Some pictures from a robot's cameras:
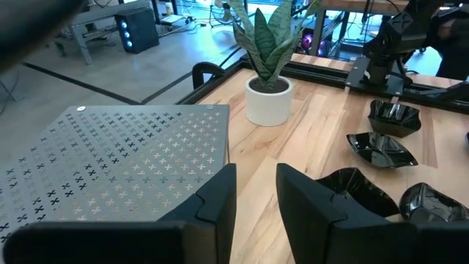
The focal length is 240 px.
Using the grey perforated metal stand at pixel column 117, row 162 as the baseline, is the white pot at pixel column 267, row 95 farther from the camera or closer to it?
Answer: Farther.
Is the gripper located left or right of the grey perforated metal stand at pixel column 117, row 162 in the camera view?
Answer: Right.
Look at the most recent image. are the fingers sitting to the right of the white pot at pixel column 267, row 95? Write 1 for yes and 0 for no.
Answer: 0
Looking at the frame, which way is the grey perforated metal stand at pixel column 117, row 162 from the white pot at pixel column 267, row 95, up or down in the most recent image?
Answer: Down.
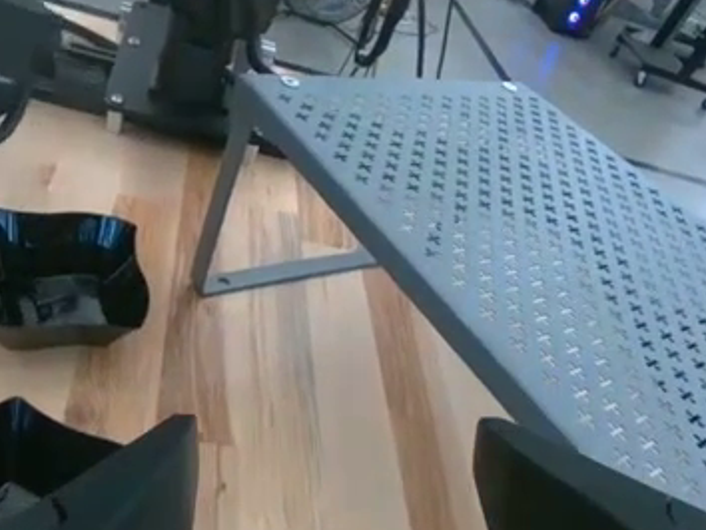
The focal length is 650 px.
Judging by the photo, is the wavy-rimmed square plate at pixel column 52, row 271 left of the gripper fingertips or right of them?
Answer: Left.
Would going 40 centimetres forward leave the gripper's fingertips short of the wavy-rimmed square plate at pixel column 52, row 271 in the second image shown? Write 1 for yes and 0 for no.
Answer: 0
